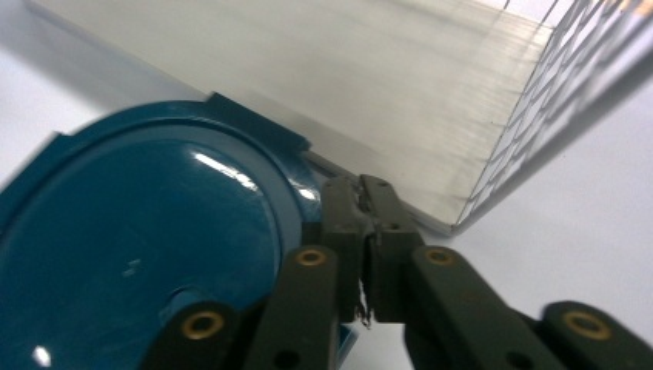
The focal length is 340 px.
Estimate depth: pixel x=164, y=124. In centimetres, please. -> ~14.5 cm
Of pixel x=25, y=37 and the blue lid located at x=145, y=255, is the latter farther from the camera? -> no
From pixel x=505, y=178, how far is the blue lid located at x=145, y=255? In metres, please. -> ~0.134 m
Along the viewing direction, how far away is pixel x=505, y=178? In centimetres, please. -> ~11.3 cm
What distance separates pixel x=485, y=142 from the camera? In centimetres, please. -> ~18.7 cm
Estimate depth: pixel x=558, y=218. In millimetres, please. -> ~183 mm
